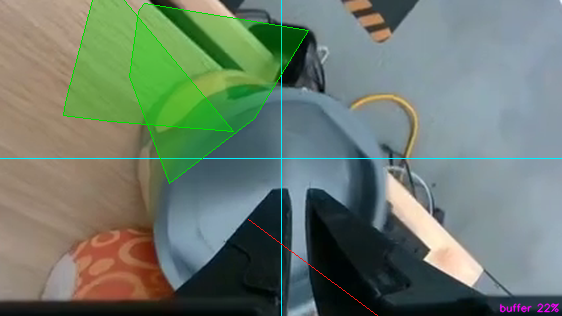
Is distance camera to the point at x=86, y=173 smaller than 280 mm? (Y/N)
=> Y.
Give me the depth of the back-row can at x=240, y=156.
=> Roughly 124 mm.
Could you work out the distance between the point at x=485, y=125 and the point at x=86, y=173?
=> Roughly 1617 mm.
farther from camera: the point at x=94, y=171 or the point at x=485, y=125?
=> The point at x=485, y=125.
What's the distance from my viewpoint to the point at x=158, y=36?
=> Roughly 146 mm.
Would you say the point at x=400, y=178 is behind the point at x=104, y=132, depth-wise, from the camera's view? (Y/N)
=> Y.
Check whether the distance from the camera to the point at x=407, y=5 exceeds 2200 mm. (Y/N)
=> N.
